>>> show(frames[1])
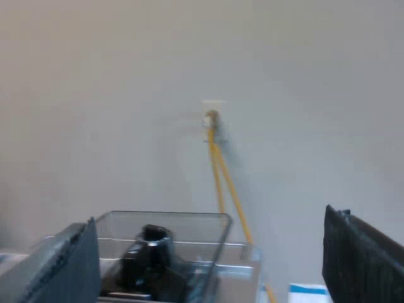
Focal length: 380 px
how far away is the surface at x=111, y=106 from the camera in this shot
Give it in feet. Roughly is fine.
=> The camera depth at the surface at x=111, y=106 is 4 feet.
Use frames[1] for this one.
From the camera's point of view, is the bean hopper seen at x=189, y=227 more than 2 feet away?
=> No.
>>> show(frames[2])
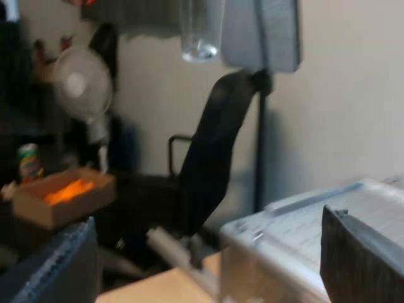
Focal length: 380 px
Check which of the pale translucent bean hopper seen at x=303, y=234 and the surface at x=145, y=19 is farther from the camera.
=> Between the surface at x=145, y=19 and the pale translucent bean hopper seen at x=303, y=234, the one that lies farther from the camera is the surface at x=145, y=19.
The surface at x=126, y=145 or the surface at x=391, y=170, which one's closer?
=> Checking the surface at x=391, y=170 against the surface at x=126, y=145, the one with less depth is the surface at x=391, y=170.
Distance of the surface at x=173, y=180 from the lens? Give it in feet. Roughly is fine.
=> The surface at x=173, y=180 is at a depth of 4 feet.
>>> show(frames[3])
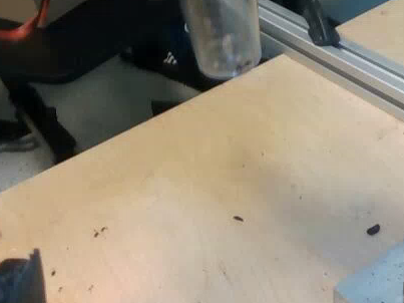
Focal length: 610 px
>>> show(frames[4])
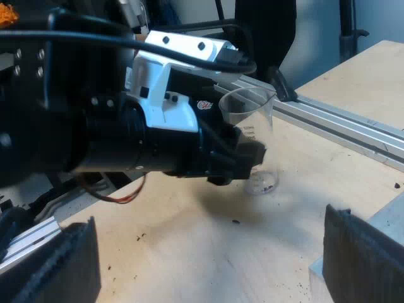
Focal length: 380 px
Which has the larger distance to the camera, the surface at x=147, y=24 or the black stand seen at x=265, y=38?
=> Of the surface at x=147, y=24 and the black stand seen at x=265, y=38, the one with the larger depth is the surface at x=147, y=24.
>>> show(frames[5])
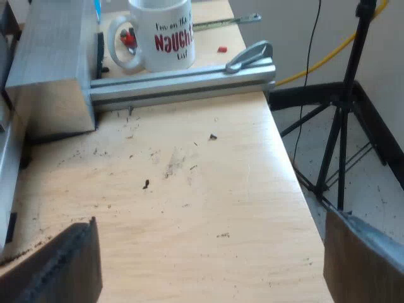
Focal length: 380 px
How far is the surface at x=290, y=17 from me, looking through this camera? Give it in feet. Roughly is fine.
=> Measured from the camera, the surface at x=290, y=17 is 4 feet away.
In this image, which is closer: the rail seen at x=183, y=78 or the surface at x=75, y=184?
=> Of the rail seen at x=183, y=78 and the surface at x=75, y=184, the camera is closer to the surface at x=75, y=184.
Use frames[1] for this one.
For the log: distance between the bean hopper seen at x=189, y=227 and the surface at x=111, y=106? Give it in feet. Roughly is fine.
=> Straight-line distance, the bean hopper seen at x=189, y=227 to the surface at x=111, y=106: 3 feet.
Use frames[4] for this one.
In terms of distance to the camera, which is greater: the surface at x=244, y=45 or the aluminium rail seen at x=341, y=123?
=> From the camera's viewpoint, the farther of the surface at x=244, y=45 and the aluminium rail seen at x=341, y=123 is the surface at x=244, y=45.
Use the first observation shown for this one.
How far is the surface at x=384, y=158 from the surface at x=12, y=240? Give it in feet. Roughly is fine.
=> The surface at x=12, y=240 lies at a distance from the surface at x=384, y=158 of about 4 feet.
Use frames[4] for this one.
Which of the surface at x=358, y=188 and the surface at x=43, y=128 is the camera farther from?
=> Ranking the surface at x=358, y=188 and the surface at x=43, y=128 by depth, the farther comes out as the surface at x=358, y=188.
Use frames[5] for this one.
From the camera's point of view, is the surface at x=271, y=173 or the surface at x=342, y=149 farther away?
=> When the surface at x=342, y=149 and the surface at x=271, y=173 are compared by camera distance, the farther is the surface at x=342, y=149.
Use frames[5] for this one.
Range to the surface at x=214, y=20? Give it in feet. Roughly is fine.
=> The surface at x=214, y=20 is at a depth of 2 feet.
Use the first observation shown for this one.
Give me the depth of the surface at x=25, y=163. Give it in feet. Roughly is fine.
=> The estimated depth of the surface at x=25, y=163 from the camera is 4 feet.
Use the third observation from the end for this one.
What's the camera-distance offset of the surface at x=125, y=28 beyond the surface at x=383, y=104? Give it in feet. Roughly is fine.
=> The surface at x=125, y=28 is farther from the camera than the surface at x=383, y=104 by 1 foot.
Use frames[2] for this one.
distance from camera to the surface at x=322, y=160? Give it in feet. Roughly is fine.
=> The distance from the camera to the surface at x=322, y=160 is 5 feet.
